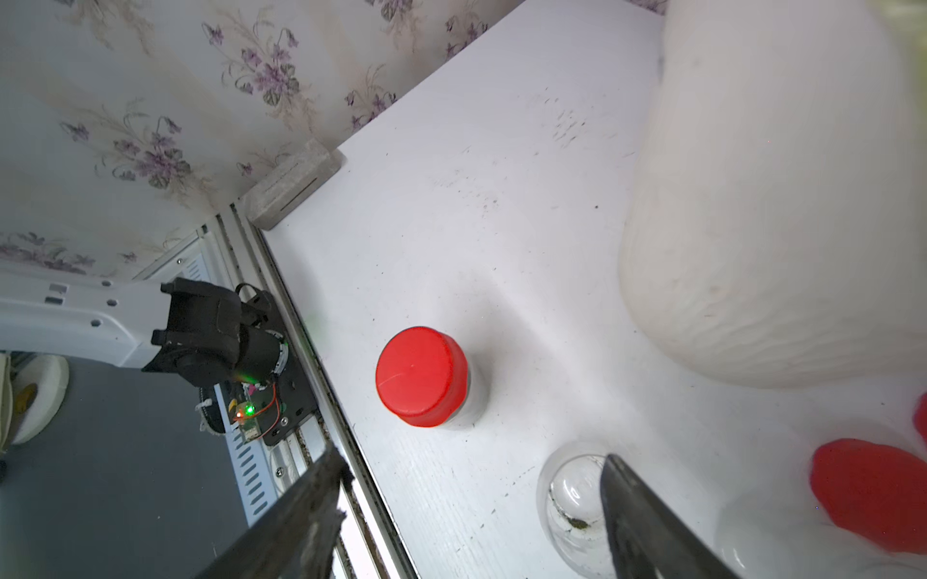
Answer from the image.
(1) How far apart are the fingertips and the red cap at pixel <422, 376> (m)?
Solution: 0.151
